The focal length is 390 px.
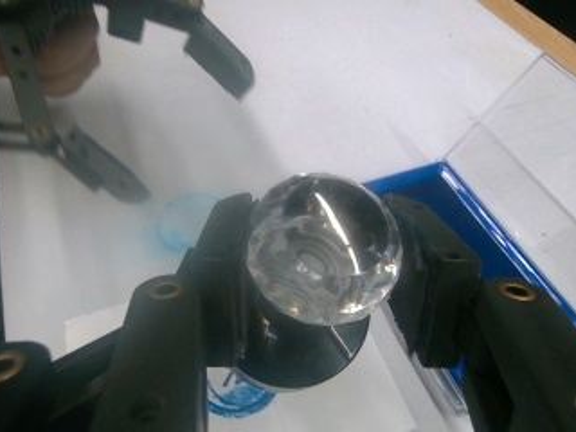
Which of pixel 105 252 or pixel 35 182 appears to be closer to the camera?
pixel 105 252

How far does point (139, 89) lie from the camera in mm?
300

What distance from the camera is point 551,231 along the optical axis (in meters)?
0.263

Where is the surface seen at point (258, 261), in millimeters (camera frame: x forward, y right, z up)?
(81, -6, -9)

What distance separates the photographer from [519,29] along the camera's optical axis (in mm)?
462

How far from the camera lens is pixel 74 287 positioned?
0.205 metres

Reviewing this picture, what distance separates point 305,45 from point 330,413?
0.305 meters

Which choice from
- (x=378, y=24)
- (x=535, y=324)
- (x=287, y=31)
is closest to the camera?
(x=535, y=324)

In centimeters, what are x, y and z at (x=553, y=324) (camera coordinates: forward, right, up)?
(6.1, 4.2, -1.7)

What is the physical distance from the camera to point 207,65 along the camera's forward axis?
20.3 centimetres

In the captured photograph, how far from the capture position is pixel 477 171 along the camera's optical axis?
289 mm

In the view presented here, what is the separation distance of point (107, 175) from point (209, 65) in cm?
8.2

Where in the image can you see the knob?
(323, 247)

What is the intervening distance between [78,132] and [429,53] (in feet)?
1.099

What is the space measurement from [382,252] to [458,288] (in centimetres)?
1.6

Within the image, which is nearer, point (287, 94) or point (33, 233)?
point (33, 233)

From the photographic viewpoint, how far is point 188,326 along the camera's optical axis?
0.204ft

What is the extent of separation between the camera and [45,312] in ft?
0.642
